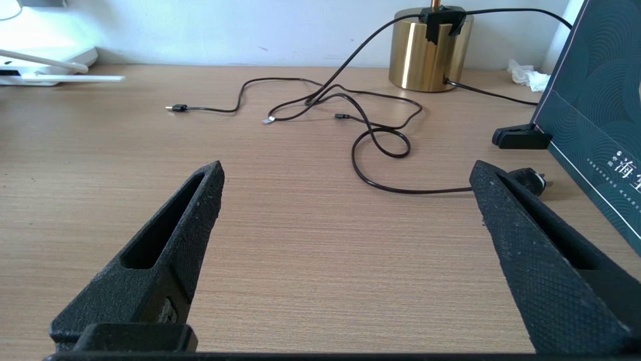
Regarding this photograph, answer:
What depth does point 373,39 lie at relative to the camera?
0.59 metres

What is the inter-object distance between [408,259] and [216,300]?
155 millimetres

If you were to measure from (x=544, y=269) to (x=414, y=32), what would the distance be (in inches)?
18.24

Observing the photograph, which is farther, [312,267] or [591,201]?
[591,201]

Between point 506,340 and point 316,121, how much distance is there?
329mm

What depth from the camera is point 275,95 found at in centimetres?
51.5

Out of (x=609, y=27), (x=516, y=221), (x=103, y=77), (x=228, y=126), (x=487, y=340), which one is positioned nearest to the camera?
(x=516, y=221)

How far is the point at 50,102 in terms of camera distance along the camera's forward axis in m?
0.50

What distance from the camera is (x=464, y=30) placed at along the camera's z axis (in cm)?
46.7

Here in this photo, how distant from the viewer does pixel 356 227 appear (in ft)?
0.98

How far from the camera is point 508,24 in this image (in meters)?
0.56

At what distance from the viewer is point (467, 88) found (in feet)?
1.68

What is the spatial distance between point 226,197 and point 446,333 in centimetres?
23.2

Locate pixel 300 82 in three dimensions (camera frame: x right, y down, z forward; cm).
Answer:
(-3.7, -17.1, 55.5)

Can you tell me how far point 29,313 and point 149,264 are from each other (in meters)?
0.24

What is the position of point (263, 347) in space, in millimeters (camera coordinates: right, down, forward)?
(-39, 110, 216)

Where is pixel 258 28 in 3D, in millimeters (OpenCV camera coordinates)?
(-115, -276, 579)

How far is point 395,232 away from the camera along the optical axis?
11.55 inches

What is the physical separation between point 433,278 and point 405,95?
1.105 ft

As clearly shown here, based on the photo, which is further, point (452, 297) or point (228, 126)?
point (228, 126)

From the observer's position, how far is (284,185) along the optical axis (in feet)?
1.13

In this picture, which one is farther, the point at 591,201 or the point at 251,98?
the point at 251,98

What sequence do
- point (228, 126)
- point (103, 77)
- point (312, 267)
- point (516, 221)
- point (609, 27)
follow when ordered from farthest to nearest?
1. point (103, 77)
2. point (228, 126)
3. point (609, 27)
4. point (312, 267)
5. point (516, 221)
